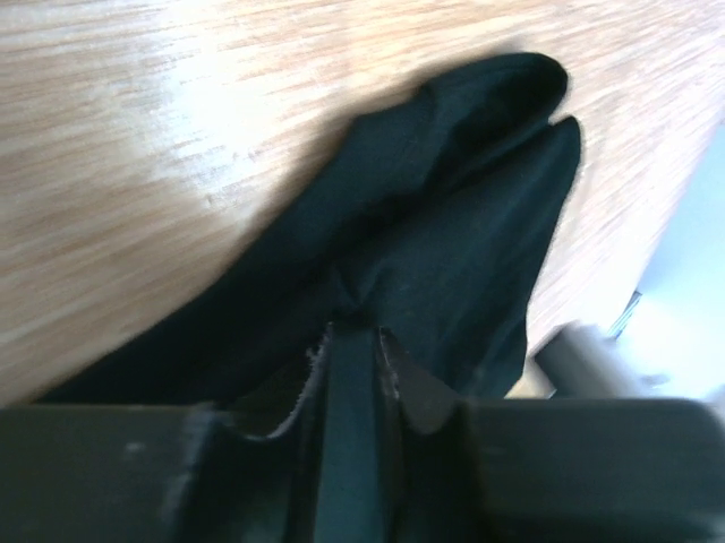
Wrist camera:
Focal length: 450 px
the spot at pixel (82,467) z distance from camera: 0.031 metres
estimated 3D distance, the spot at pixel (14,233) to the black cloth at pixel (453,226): 0.124 metres
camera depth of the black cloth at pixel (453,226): 0.159 metres
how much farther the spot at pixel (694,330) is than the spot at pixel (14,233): 0.601 metres
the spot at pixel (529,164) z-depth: 0.172 metres
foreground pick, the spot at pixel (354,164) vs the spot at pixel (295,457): the spot at pixel (295,457)
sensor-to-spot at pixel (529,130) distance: 0.170 metres
